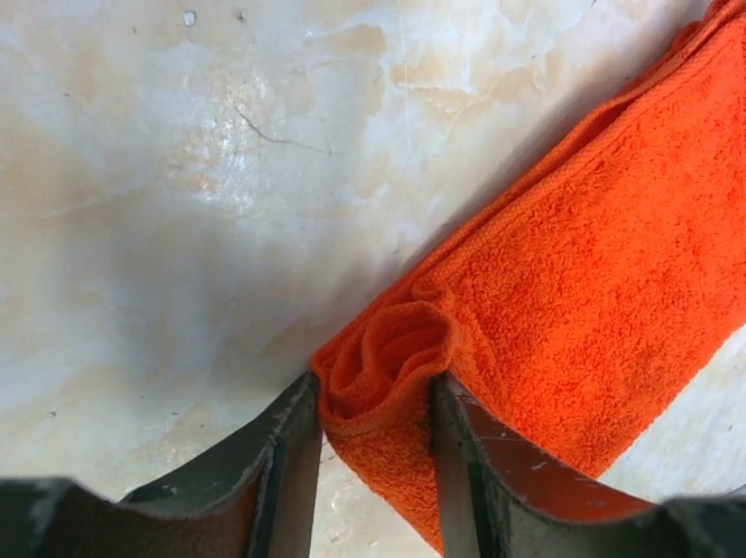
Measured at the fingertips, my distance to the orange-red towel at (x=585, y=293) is 8.1 cm.
